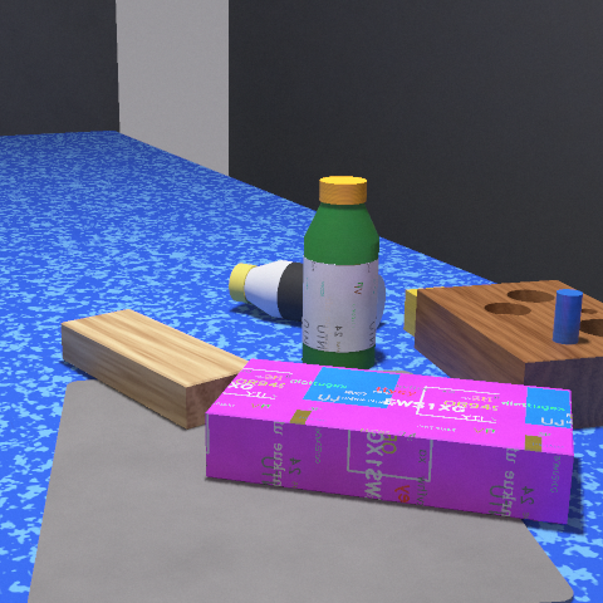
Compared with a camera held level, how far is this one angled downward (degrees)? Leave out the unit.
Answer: 16
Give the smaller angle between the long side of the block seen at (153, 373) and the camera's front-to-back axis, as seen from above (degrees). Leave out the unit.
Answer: 41
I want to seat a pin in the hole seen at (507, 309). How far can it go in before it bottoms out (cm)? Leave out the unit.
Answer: 0.8
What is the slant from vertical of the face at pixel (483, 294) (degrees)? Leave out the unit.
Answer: 90
